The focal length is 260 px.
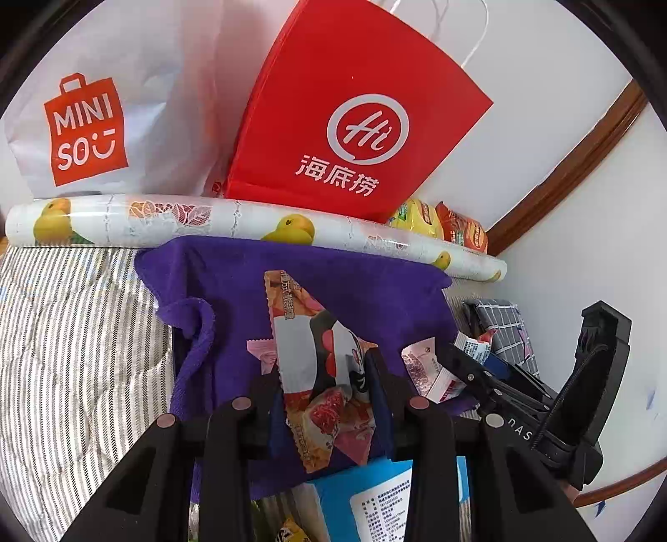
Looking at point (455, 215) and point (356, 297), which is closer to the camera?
point (356, 297)

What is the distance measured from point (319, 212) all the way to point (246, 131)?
11.3 cm

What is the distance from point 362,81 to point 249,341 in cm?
24.0

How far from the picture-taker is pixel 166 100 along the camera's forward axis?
0.119 meters

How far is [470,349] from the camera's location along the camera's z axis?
0.176 meters

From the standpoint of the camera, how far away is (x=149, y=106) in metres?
0.115

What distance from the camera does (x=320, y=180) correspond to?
0.861 feet

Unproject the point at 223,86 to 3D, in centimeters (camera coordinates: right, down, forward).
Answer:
(-12.5, -24.0, 21.3)

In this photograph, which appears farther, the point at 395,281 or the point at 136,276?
the point at 395,281

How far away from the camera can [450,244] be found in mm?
381

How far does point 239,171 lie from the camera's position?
23.1 centimetres

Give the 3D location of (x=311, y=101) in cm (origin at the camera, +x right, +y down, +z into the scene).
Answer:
(-1.5, -16.3, 17.7)

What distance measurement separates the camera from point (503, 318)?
421mm

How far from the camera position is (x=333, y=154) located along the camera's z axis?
23.4 cm

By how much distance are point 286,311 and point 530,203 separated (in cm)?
72.9

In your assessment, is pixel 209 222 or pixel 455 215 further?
pixel 455 215

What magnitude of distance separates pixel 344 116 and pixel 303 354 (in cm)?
21.1
